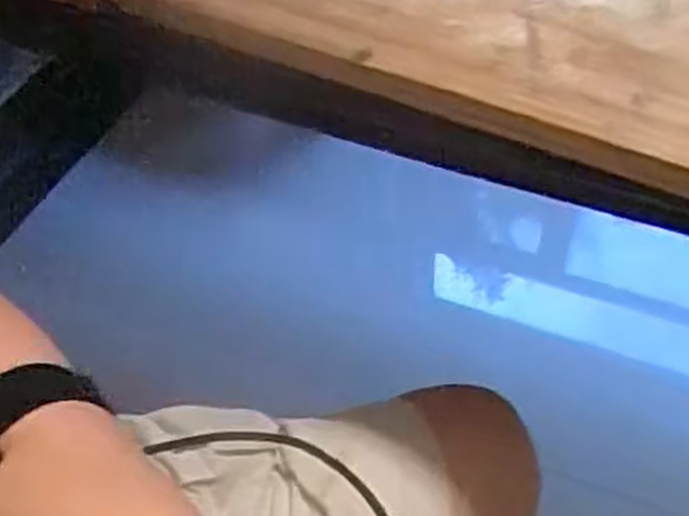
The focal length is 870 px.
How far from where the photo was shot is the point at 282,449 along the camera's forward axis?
505mm

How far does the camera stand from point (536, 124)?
35.1cm

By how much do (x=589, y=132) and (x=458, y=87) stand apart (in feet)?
0.198

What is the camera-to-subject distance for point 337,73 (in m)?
0.394

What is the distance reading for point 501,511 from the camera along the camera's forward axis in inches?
24.37

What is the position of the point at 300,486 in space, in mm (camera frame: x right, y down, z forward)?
(-24, 128, 506)

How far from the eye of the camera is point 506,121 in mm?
359

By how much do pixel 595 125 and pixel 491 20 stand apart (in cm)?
8.5

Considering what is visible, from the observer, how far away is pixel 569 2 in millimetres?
401

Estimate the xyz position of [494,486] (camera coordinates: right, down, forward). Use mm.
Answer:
(107, 159, 620)

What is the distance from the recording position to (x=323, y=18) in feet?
1.328

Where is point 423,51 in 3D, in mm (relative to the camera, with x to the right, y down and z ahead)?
(37, -95, 389)

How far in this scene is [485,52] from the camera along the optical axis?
0.384m

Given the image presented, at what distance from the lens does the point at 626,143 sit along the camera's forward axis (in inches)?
13.48

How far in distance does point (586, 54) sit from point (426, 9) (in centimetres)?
8.0
